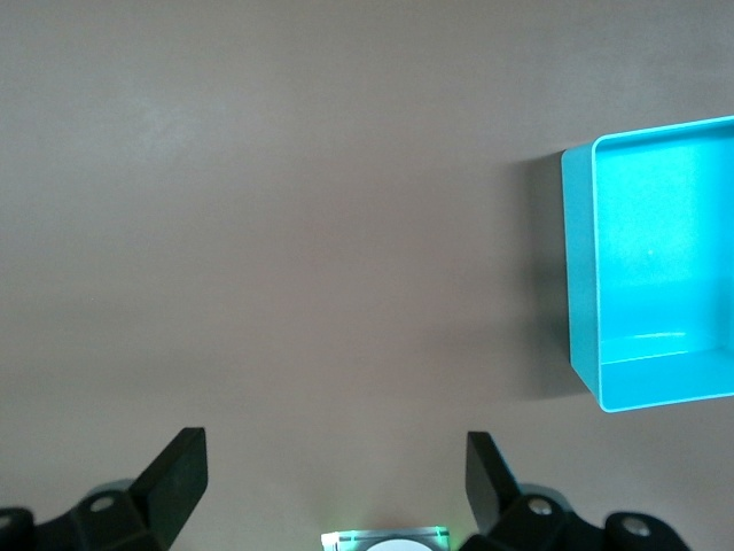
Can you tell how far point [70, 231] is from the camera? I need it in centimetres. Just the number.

57.6

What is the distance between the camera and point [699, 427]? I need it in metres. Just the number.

0.646

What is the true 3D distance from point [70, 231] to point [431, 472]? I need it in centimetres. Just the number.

60.4

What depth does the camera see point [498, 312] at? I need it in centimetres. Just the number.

60.5

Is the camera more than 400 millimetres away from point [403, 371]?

Yes.

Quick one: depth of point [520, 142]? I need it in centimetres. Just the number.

55.6

